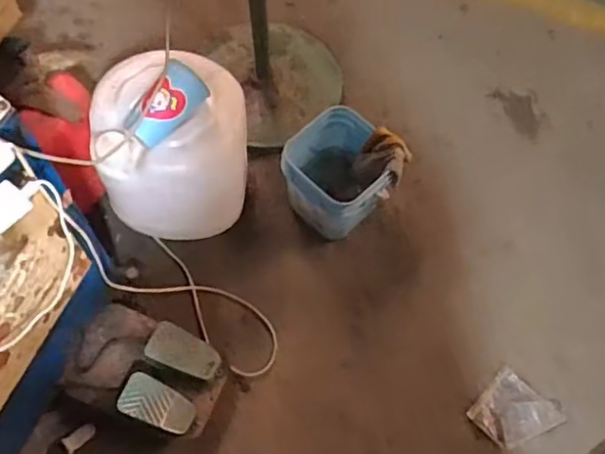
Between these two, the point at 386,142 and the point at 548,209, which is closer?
the point at 386,142

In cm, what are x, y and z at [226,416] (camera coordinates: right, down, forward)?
(-15.7, 39.1, 120.9)

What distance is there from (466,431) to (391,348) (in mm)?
225

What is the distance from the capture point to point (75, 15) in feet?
5.445

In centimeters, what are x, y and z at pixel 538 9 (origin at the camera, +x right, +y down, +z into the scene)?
(70.8, -65.4, 176.1)

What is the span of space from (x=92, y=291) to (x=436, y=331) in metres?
0.735

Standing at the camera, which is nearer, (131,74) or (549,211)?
(131,74)

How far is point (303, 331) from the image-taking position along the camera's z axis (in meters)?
1.294

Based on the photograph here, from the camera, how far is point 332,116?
131.8 centimetres

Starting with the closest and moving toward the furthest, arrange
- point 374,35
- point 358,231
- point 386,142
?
point 386,142 < point 358,231 < point 374,35

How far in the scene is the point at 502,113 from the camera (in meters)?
1.574

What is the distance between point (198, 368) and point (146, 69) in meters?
0.589

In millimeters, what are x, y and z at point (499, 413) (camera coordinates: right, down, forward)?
(414, 391, 1229)

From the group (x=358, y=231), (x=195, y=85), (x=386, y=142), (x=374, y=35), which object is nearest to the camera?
(x=195, y=85)

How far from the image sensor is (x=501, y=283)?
1591 millimetres

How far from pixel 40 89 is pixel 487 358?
3.483ft

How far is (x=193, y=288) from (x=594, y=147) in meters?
1.015

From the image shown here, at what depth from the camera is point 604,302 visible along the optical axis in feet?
4.555

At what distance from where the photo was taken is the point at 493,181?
1608 millimetres

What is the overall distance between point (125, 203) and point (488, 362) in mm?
829

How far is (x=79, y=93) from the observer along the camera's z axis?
3.755ft

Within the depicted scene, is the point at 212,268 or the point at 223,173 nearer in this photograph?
the point at 223,173

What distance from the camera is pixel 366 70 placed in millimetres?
1762
